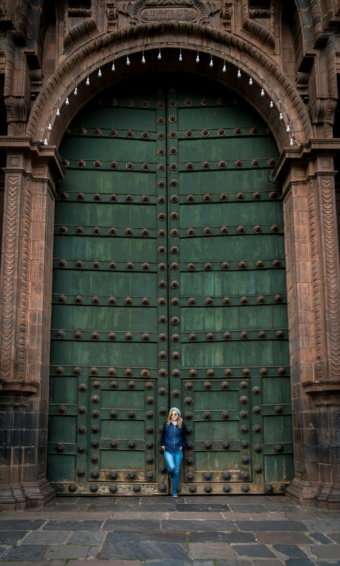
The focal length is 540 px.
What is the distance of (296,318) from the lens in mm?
8219

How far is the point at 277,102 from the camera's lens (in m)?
8.70

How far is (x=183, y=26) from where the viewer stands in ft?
29.2

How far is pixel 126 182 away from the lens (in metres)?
9.22

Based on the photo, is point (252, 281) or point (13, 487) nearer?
point (13, 487)

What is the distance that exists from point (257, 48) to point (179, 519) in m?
7.26

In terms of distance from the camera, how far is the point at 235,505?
7.43 m

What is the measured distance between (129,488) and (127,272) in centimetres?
340

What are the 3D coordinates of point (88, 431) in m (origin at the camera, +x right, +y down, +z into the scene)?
(-1.27, 2.31, 8.35)

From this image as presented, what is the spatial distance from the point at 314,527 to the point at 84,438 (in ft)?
12.2

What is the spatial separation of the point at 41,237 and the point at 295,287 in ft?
13.2

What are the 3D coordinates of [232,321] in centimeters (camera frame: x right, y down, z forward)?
(102, 62, 877)

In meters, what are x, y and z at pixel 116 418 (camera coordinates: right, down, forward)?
(-0.84, 2.13, 8.41)

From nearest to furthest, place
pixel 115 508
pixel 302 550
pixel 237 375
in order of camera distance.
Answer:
1. pixel 302 550
2. pixel 115 508
3. pixel 237 375

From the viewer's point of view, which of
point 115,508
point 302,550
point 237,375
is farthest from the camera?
point 237,375

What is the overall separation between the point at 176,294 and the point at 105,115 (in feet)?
11.3

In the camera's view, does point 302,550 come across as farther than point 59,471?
No

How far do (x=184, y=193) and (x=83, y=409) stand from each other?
156 inches

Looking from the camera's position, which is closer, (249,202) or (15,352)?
(15,352)

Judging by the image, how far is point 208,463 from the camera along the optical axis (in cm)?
828

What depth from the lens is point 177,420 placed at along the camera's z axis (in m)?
8.02

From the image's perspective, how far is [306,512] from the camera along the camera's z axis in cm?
693

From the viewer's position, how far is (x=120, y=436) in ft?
27.4
